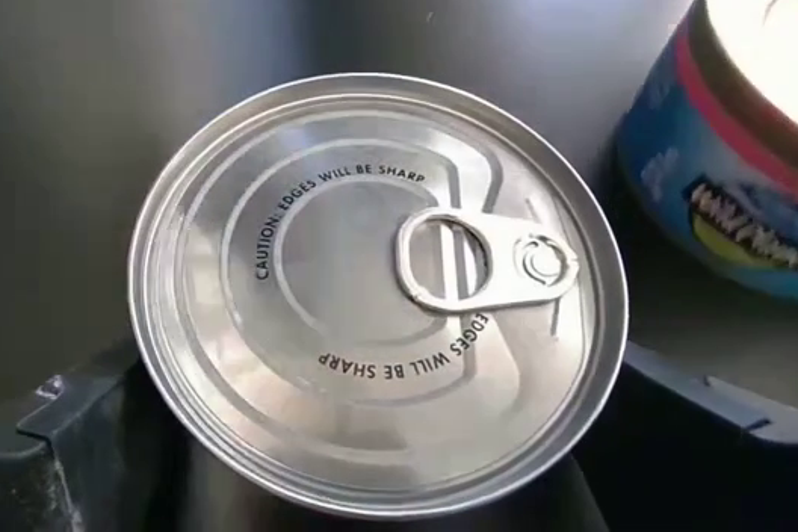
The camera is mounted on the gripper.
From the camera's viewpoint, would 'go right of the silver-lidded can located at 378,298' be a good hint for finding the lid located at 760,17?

yes

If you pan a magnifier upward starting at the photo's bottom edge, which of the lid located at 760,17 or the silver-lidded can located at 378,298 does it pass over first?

the silver-lidded can

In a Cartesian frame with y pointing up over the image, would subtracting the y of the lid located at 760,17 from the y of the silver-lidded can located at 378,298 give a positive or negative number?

negative

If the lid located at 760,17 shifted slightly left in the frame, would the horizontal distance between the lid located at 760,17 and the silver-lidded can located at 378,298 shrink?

yes

